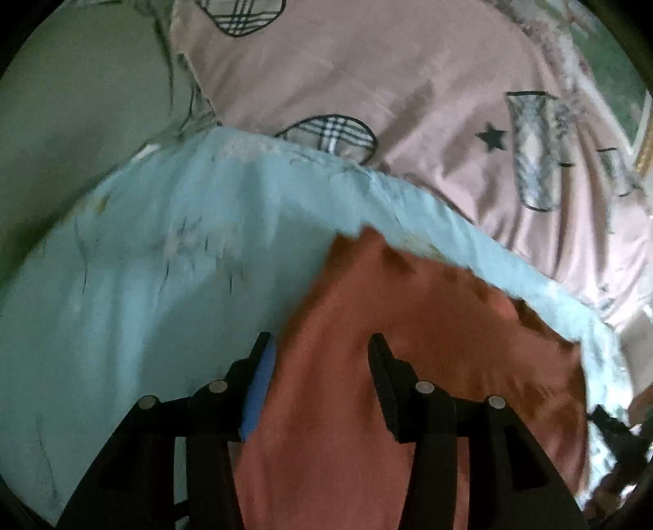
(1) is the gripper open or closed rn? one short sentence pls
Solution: The gripper is open, with a clear gap between its black fingers.
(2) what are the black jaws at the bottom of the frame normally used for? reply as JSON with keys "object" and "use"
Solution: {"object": "gripper jaws", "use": "grasping and holding objects"}
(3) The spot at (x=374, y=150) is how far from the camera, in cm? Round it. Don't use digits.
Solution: Thirty-two centimetres.
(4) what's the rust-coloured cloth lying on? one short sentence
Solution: The rust-coloured cloth is lying on a light blue cloth.
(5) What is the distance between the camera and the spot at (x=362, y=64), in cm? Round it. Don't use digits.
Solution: Twenty-three centimetres.
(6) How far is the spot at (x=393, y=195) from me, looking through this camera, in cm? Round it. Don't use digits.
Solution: Thirty-one centimetres.
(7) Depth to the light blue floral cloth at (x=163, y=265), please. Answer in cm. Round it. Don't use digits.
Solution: Eighteen centimetres.
